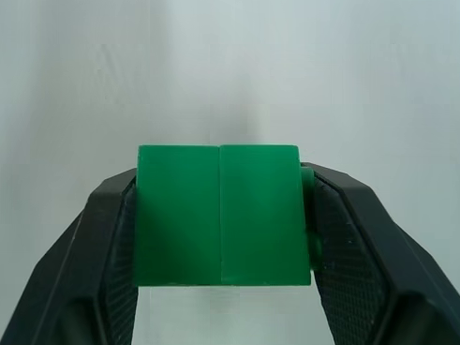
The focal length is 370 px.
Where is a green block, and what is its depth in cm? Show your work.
Location: (262, 218)
Opposite edges: (263, 146), (266, 284)
Apparent size = √((266 - 263)² + (284 - 146)²) = 138 px
Real size ≈ 3.1 cm
Depth = focal length × real size / apparent size = 370 × 3.1 / 138 = 8.3 cm
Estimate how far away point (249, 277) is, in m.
0.077
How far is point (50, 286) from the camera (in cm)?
6.1
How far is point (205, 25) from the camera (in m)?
0.172
